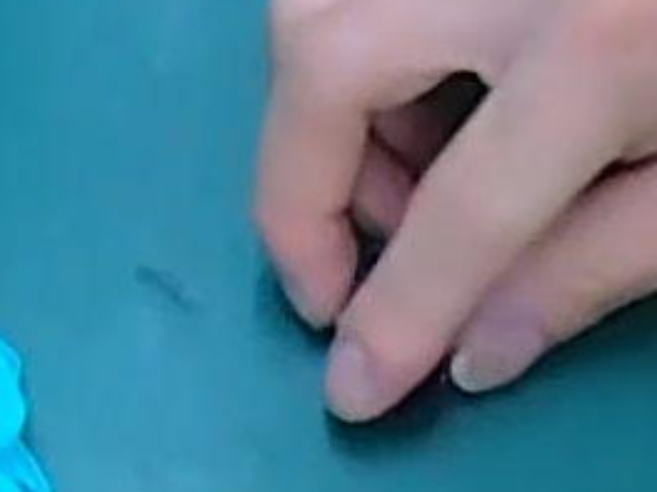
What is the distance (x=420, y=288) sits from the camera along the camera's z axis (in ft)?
0.816

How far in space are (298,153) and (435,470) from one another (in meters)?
0.062

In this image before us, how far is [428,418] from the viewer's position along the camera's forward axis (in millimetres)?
278

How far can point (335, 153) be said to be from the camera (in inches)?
10.20

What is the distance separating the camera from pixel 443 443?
27.8 centimetres

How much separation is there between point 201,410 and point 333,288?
0.033 meters

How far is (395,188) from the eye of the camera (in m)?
0.283

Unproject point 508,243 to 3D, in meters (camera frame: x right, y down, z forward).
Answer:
(0.028, 0.000, 0.245)

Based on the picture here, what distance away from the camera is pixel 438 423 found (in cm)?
27.9

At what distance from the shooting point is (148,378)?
0.914 feet

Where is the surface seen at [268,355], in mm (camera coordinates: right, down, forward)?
(-11, 20, 284)

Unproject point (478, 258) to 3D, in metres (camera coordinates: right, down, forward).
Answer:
(0.023, 0.002, 0.246)

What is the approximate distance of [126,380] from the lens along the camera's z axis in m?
0.278

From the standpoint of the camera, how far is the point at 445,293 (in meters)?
0.249

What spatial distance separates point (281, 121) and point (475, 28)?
3.6cm
